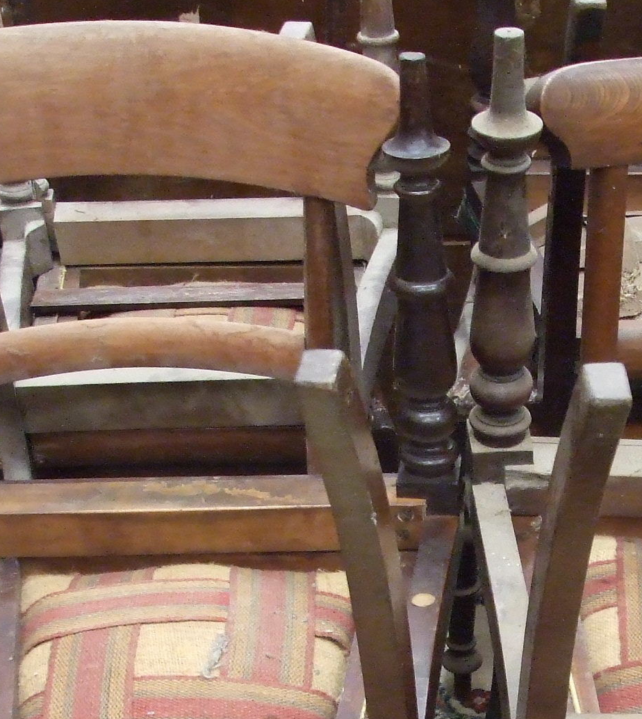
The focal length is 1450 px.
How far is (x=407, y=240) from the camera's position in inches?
55.3

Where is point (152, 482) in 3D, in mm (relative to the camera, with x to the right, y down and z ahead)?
(-162, 120, 1421)

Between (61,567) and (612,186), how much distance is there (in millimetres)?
646

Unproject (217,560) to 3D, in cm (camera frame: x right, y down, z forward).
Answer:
(-10, 20, 141)

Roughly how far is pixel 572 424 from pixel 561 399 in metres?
0.83

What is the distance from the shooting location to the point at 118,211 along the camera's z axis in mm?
1985

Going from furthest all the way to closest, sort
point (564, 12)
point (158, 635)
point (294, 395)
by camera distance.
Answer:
point (564, 12) > point (294, 395) > point (158, 635)

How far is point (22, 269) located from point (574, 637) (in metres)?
1.07

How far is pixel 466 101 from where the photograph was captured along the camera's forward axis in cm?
269

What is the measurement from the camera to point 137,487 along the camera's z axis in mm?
1409

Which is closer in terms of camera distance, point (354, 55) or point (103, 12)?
point (354, 55)

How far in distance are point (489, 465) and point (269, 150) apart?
1.20 ft

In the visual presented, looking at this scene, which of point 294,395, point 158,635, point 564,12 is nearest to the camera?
point 158,635

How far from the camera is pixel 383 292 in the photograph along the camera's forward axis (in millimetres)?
1787

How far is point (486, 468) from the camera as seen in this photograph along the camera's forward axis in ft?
4.68

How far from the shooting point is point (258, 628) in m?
1.33

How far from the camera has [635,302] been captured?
187 centimetres

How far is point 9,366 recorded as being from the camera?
1453 millimetres

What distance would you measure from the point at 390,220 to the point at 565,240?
0.33 meters

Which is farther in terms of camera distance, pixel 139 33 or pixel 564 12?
pixel 564 12

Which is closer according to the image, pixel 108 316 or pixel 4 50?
pixel 4 50

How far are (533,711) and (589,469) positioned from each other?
0.75 ft

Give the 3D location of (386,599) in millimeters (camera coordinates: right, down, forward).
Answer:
(46, 169, 1016)
